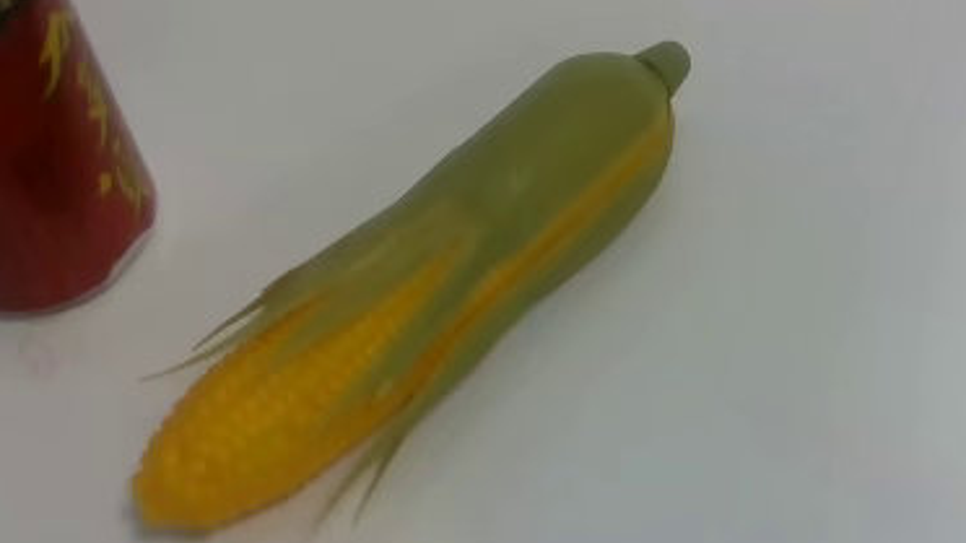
The corn at (403, 297) is roughly 5.0 centimeters across.
The distance from the camera to the corn at (403, 297) is 41.9 centimeters.
